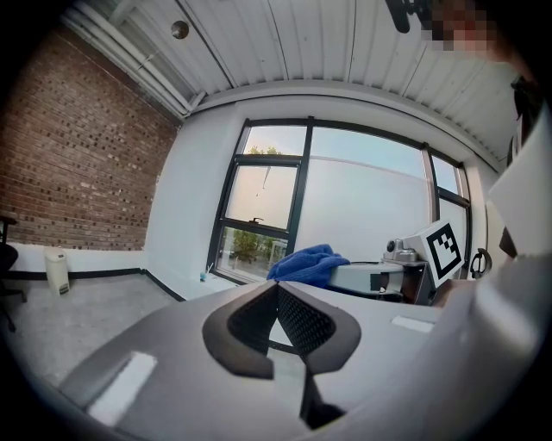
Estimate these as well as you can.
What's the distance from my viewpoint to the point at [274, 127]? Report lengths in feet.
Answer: 5.3 ft
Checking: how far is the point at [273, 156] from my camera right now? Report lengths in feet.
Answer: 4.8 ft
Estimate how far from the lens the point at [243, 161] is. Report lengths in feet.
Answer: 5.1 ft
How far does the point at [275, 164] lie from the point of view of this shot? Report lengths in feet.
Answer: 4.9 ft
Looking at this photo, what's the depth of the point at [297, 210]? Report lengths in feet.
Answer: 4.3 ft
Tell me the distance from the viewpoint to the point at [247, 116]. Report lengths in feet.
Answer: 5.3 ft
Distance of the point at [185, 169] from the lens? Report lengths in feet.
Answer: 4.8 ft
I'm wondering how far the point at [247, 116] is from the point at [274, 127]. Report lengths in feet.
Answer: 1.5 ft
